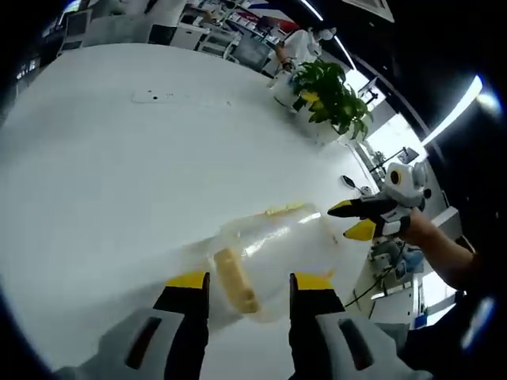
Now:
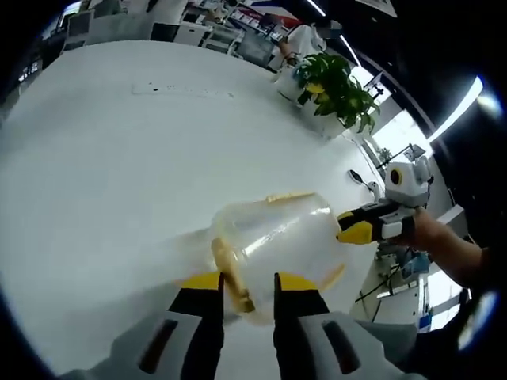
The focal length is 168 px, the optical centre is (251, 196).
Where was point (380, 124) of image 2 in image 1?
[374, 128]
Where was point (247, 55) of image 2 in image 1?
[243, 58]
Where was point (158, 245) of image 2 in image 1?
[164, 253]
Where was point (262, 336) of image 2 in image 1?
[263, 335]
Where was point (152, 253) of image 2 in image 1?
[159, 262]
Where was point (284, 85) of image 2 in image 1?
[280, 91]
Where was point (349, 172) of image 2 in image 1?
[342, 177]
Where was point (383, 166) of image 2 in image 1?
[376, 169]
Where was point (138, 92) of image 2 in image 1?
[138, 100]
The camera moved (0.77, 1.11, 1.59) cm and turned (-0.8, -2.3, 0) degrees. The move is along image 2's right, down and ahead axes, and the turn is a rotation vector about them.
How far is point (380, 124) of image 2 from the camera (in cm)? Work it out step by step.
Same point in image 1: (374, 128)
Lens distortion: too large to triangulate
Depth by eye ~ 369.8 cm
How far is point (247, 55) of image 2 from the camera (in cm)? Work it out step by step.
Same point in image 1: (243, 58)
Lens distortion: too large to triangulate
Depth by eye ~ 158.0 cm
